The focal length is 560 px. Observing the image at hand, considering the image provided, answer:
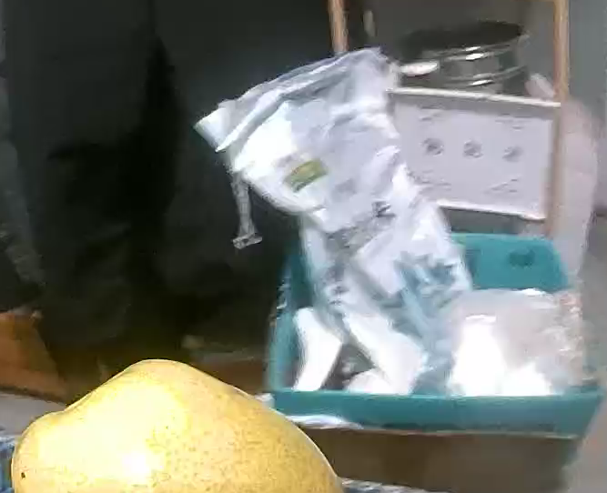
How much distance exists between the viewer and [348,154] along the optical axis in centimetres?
61.5

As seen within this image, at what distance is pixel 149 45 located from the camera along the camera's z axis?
558 mm

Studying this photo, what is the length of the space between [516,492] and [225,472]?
0.612 m

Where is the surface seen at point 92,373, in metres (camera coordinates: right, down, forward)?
(-0.402, 0.236, 0.999)

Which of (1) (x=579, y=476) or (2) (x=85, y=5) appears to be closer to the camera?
(2) (x=85, y=5)

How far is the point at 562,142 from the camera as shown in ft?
2.215

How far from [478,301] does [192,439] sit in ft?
1.660

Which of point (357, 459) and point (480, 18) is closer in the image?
point (357, 459)

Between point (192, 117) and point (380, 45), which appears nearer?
point (192, 117)

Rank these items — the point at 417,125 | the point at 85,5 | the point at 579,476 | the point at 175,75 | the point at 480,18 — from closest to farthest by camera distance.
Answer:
1. the point at 85,5
2. the point at 175,75
3. the point at 417,125
4. the point at 579,476
5. the point at 480,18

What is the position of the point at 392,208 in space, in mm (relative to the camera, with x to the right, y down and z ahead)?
(104, -46, 653)

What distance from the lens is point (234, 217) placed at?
0.649 m

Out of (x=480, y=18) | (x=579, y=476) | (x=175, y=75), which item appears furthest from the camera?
(x=480, y=18)

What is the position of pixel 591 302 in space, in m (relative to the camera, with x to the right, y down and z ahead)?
(0.680, 0.091, 1.192)

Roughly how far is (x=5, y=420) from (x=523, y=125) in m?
1.046

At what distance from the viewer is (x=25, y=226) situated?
621 mm

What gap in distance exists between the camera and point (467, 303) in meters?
0.558

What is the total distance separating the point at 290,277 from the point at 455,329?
0.673ft

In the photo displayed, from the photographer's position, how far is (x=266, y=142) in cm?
54.0

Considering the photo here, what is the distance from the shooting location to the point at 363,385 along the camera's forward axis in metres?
0.583

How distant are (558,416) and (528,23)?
673 millimetres

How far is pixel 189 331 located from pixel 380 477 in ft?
1.594

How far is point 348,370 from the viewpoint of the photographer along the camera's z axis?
610mm
